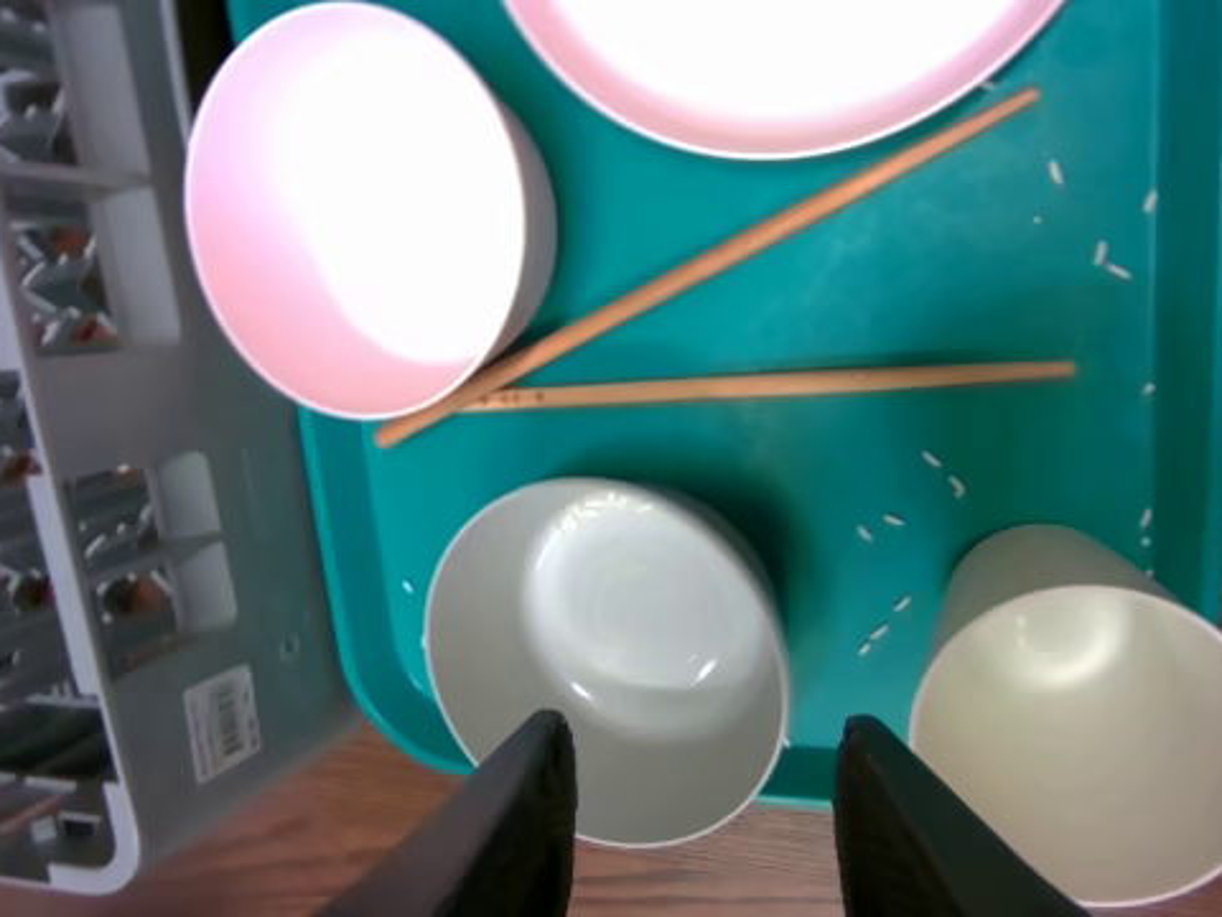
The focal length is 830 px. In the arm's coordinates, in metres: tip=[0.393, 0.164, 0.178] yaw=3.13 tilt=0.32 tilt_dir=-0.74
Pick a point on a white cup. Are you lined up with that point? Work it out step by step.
White cup: pixel (1095, 717)
Where the gripper would land: (840, 449)
Offset right in the image ≈ 0.077 m
Offset up in the image ≈ -0.067 m
Image right, in the arm's axes = (cos(yaw), sin(yaw)) = (cos(3.13), sin(3.13)) = (-1.000, 0.012)
Image up, in the arm's axes = (-sin(yaw), cos(yaw)) = (-0.012, -1.000)
Move = offset right · image right + offset up · image up = 0.077 · (-1.000, 0.012) + (-0.067) · (-0.012, -1.000) = (-0.076, 0.068) m
Goal = tip + move = (0.393, 0.164) + (-0.076, 0.068) = (0.317, 0.232) m
Length of the move = √((-0.076)² + 0.068²) = 0.102 m
Lined up (within 0.02 m)? 0.102 ≥ 0.02, so no
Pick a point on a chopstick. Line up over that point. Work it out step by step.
Chopstick: pixel (864, 182)
Where the gripper would land: (840, 449)
Offset right in the image ≈ 0.004 m
Offset up in the image ≈ 0.081 m
Image right, in the arm's axes = (cos(yaw), sin(yaw)) = (cos(3.13), sin(3.13)) = (-1.000, 0.012)
Image up, in the arm's axes = (-sin(yaw), cos(yaw)) = (-0.012, -1.000)
Move = offset right · image right + offset up · image up = 0.004 · (-1.000, 0.012) + 0.081 · (-0.012, -1.000) = (-0.005, -0.081) m
Goal = tip + move = (0.393, 0.164) + (-0.005, -0.081) = (0.388, 0.083) m
Length of the move = √((-0.005)² + (-0.081)²) = 0.081 m
Lined up to begin with (within 0.02 m)? 0.081 ≥ 0.02, so no
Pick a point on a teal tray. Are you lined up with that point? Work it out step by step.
Teal tray: pixel (930, 278)
Where the gripper would land: (840, 449)
Offset right in the image ≈ 0.024 m
Offset up in the image ≈ 0.053 m
Image right, in the arm's axes = (cos(yaw), sin(yaw)) = (cos(3.13), sin(3.13)) = (-1.000, 0.012)
Image up, in the arm's axes = (-sin(yaw), cos(yaw)) = (-0.012, -1.000)
Move = offset right · image right + offset up · image up = 0.024 · (-1.000, 0.012) + 0.053 · (-0.012, -1.000) = (-0.025, -0.053) m
Goal = tip + move = (0.393, 0.164) + (-0.025, -0.053) = (0.368, 0.111) m
Length of the move = √((-0.025)² + (-0.053)²) = 0.059 m
Lined up (within 0.02 m)? 0.059 ≥ 0.02, so no
